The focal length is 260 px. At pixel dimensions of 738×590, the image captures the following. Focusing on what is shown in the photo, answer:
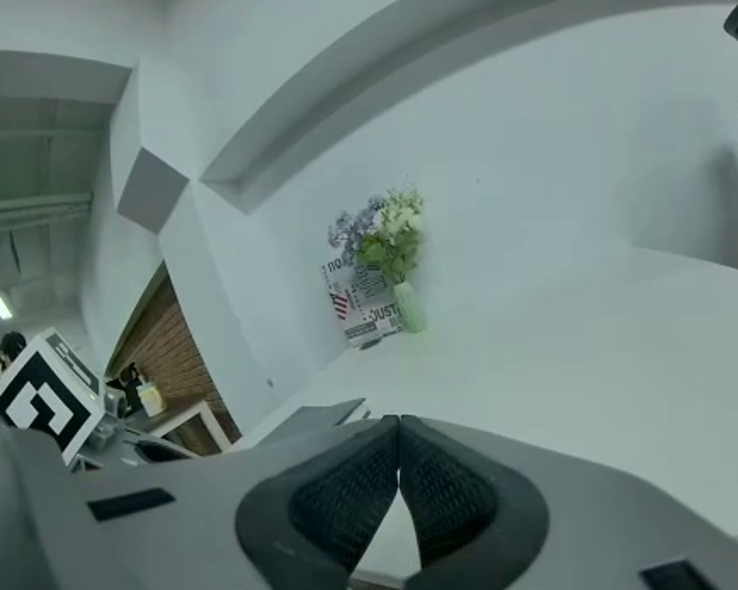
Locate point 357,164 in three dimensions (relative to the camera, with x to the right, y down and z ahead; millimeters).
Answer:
(-36, -366, 673)

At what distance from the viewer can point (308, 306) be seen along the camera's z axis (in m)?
0.875

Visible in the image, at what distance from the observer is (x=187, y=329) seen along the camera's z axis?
1.383 metres

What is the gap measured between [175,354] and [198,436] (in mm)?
588

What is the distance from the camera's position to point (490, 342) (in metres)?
0.371

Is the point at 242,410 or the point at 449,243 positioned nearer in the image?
the point at 449,243

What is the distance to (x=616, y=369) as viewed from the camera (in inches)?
6.73

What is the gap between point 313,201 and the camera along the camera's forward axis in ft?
2.511

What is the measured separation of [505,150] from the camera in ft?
1.648

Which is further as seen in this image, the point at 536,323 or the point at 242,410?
the point at 242,410

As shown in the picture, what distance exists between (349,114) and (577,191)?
635 millimetres

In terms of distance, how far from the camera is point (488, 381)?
274 mm

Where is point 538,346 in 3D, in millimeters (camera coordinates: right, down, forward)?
(219, 69, 290)

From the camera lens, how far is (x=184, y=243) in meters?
0.844

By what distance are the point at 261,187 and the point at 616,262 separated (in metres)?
1.060

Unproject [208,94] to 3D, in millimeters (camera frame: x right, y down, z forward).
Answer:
(-558, -662, 666)

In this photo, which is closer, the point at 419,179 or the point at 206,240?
the point at 419,179

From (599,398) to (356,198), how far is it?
69.3 centimetres

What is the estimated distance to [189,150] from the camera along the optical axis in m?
0.758

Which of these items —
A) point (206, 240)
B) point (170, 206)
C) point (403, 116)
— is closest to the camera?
point (403, 116)

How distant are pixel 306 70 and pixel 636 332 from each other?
0.830 metres

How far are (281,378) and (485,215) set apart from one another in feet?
2.596

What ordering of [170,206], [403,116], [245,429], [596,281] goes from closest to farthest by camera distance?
1. [596,281]
2. [403,116]
3. [170,206]
4. [245,429]
